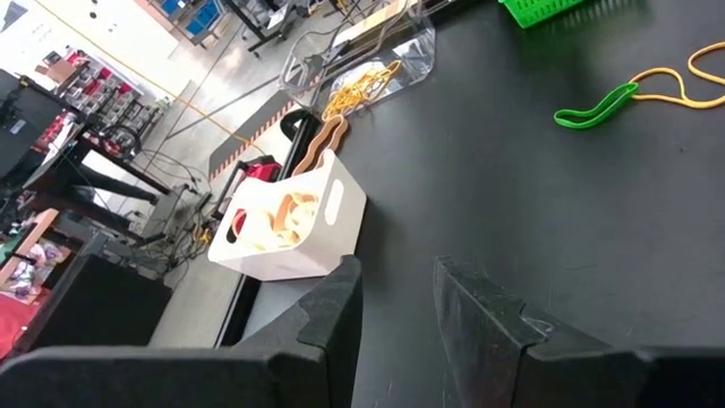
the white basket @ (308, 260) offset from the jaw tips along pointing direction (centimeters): 26.9
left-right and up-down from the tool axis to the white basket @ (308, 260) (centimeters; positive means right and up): (-7.5, -14.0)
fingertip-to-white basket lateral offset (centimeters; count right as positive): -7.5
